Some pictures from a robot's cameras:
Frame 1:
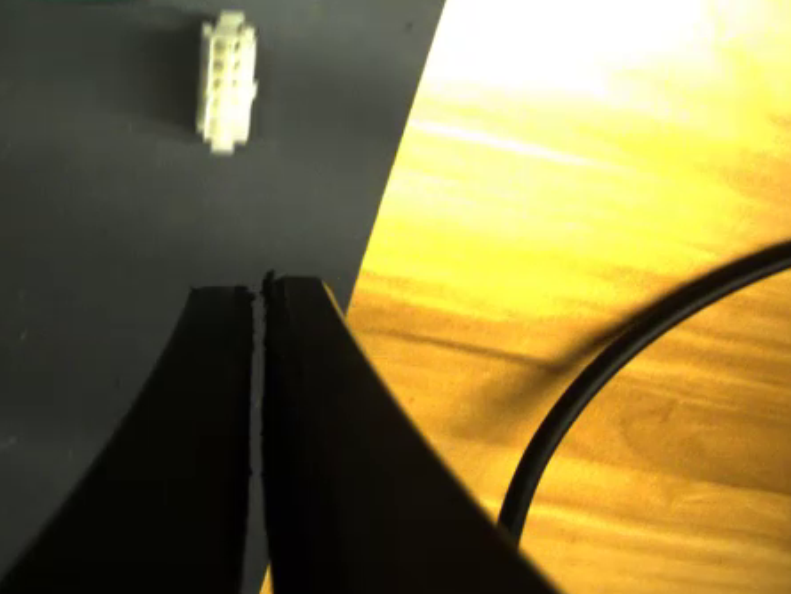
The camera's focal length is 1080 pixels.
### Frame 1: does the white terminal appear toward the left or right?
Left

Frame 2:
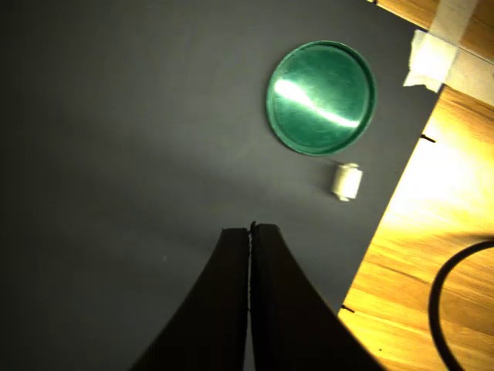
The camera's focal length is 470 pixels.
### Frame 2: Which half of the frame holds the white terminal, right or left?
Right

